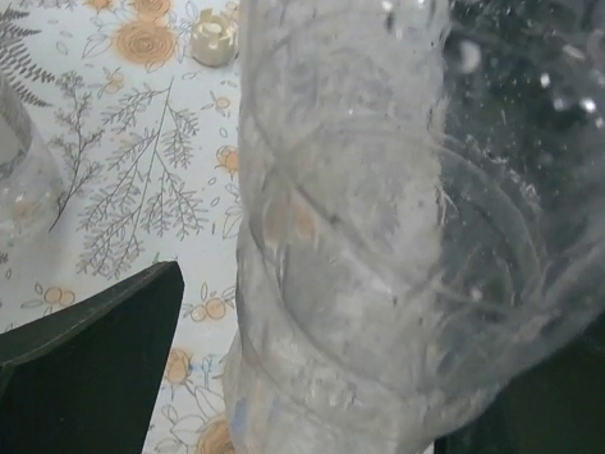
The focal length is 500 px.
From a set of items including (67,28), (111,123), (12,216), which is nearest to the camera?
(12,216)

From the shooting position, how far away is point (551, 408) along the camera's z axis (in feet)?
0.329

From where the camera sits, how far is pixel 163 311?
13.6 cm

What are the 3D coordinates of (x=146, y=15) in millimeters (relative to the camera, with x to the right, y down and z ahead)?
(-120, -163, 388)

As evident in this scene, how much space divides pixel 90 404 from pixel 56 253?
0.742 ft

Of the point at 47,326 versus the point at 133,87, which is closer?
the point at 47,326

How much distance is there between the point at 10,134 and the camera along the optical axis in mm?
248

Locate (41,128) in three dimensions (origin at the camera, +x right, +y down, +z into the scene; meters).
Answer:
(-0.171, -0.065, 0.336)

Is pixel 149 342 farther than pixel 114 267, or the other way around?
pixel 114 267

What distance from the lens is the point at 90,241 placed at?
31.0 centimetres

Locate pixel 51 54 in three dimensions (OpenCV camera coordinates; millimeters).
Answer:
(-177, -122, 361)

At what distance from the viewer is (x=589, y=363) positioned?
8.6 cm

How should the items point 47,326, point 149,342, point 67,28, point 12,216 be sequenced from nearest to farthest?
point 47,326
point 149,342
point 12,216
point 67,28

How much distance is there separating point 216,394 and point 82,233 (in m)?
0.127

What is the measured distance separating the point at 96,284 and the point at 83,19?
208mm

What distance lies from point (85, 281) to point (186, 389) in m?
0.087

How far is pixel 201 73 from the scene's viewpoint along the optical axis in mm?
374

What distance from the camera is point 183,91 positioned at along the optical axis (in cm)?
36.5

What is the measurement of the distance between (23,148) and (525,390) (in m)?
0.254

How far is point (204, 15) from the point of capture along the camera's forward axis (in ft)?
1.200

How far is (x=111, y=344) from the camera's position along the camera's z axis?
110mm

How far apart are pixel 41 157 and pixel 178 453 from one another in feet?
0.577

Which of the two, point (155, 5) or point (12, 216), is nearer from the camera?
point (12, 216)
